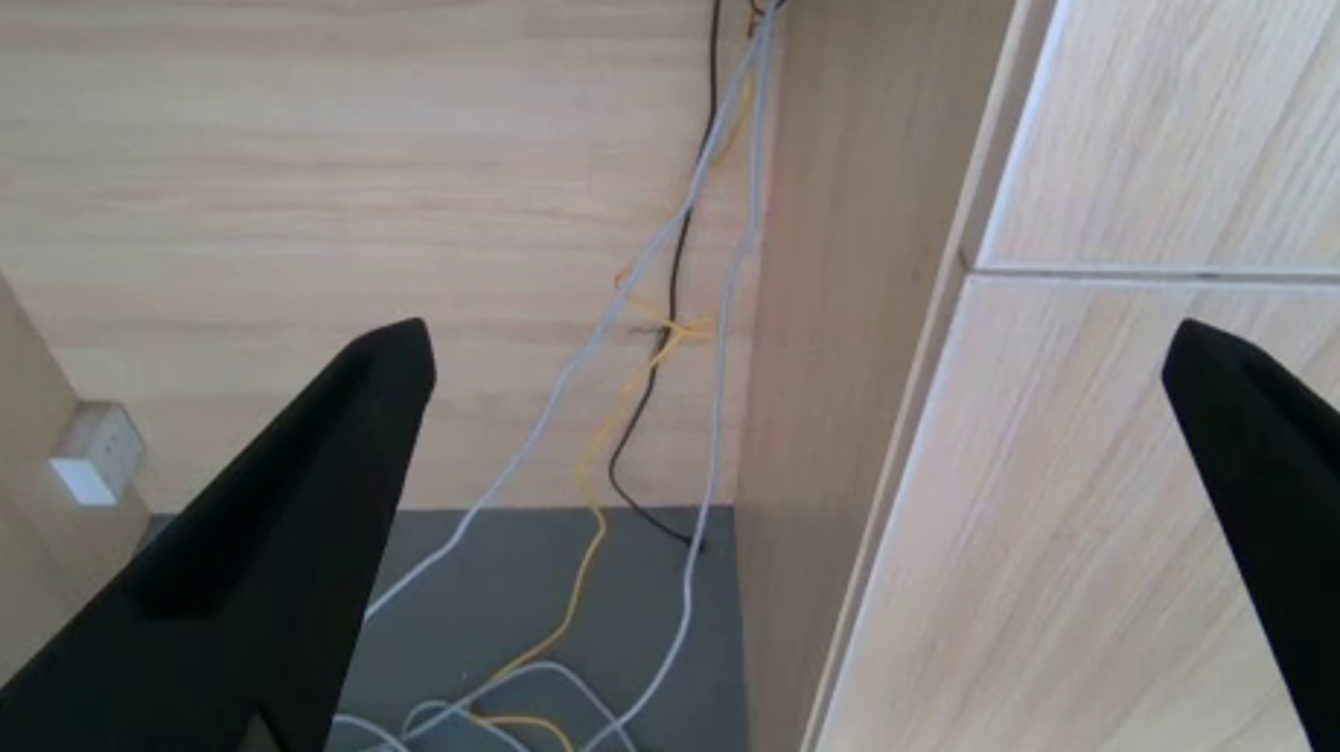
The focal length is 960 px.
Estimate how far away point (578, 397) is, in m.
1.145
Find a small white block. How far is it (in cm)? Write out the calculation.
Position in the image: (100, 447)
Edge pixels: (76, 497), (123, 410)
Size in pixels = √((123 - 76)² + (497 - 410)²) = 99 px
Physical size ≈ 10.8 cm
Distance = focal length · physical size / size in pixels = 960 · 10.8 / 99 = 104.7 cm
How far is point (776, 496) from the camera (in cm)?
85.9
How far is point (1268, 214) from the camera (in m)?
0.355
